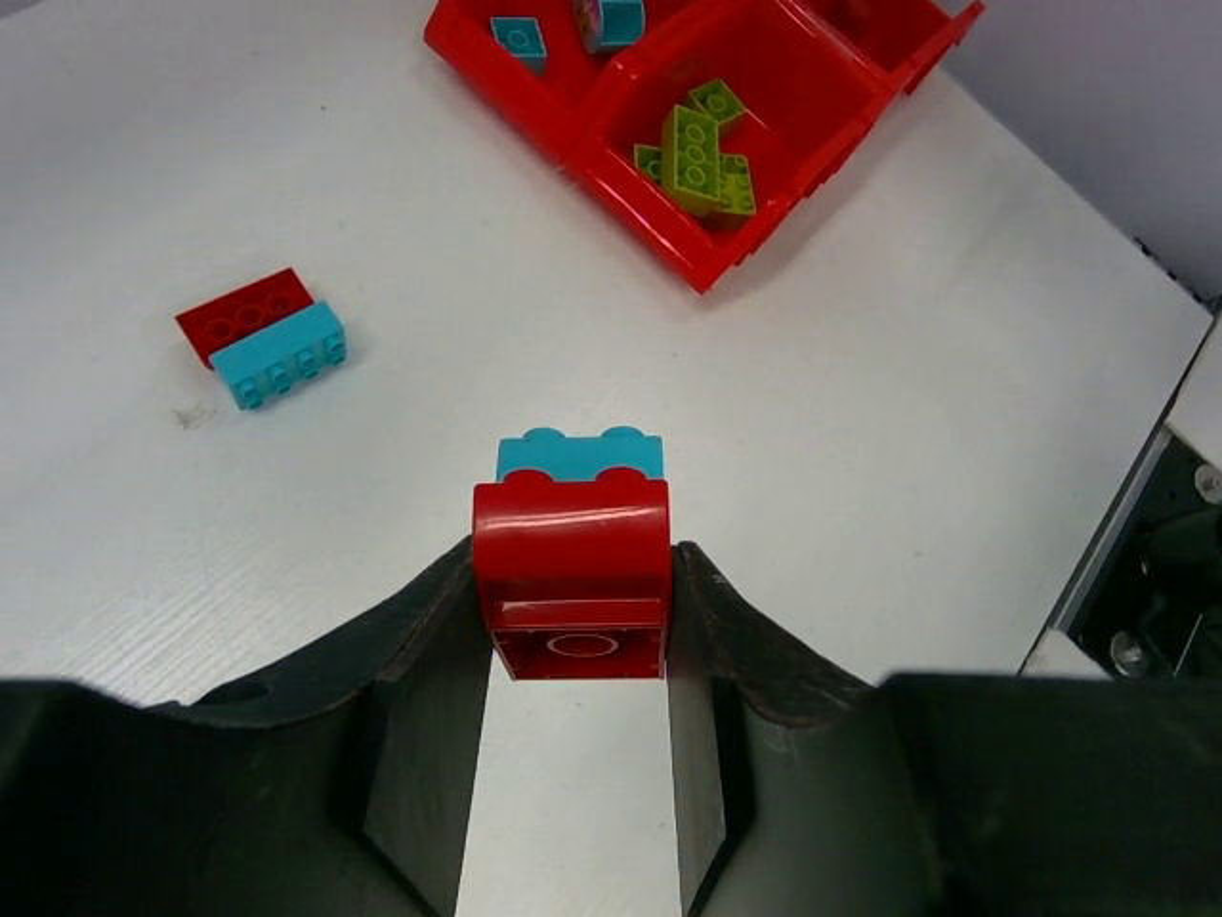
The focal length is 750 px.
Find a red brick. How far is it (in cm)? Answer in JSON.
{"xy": [569, 556], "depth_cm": 12.1}
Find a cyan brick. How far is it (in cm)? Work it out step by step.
Position in the image: (577, 457)
Edge pixels: (498, 456), (662, 452)
Apparent span = √((662 − 498)² + (456 − 452)²) = 164 px
Physical span ≈ 3.0 cm
Depth = focal length × physical span ÷ apparent span = 750 × 3.0 ÷ 164 = 13.7 cm
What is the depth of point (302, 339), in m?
0.37
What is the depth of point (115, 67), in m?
0.43
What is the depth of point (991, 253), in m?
0.56
